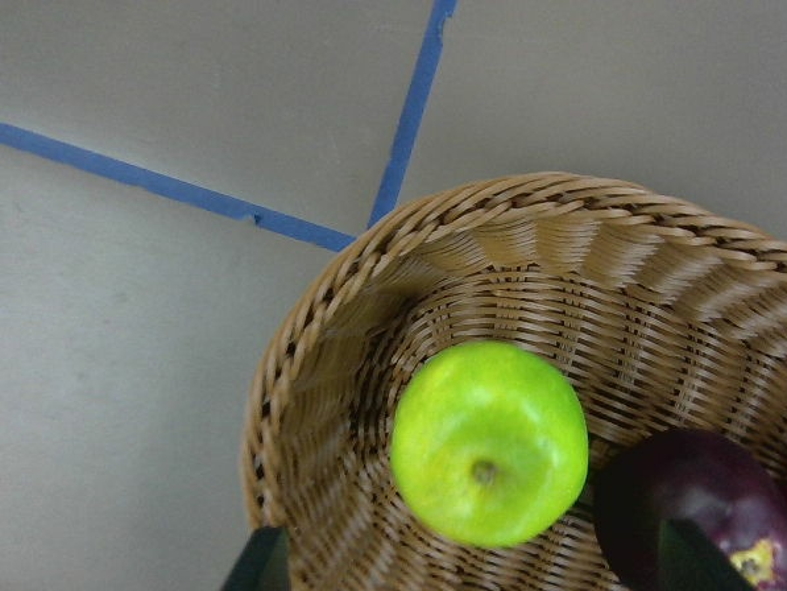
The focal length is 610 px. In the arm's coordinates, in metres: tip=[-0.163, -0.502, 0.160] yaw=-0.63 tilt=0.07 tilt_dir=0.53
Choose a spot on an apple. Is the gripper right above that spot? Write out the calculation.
Apple: at (491, 438)
Going straight down, the gripper lands at: (452, 462)
Error right in the image ≈ 0.015 m
Error up in the image ≈ 0.008 m
Image right, in the arm's axes = (cos(yaw), sin(yaw)) = (cos(-0.63), sin(-0.63)) = (0.808, -0.589)
Image up, in the arm's axes = (-sin(yaw), cos(yaw)) = (0.589, 0.808)
Move = error right × image right + error up × image up = 0.015 × (0.808, -0.589) + 0.008 × (0.589, 0.808) = (0.017, -0.002) m
Target = tip + move = (-0.163, -0.502) + (0.017, -0.002) = (-0.146, -0.504) m
Length of the move = √(0.017² + (-0.002)²) = 0.017 m
Lined up (within 0.02 m)? 0.017 < 0.02, so yes
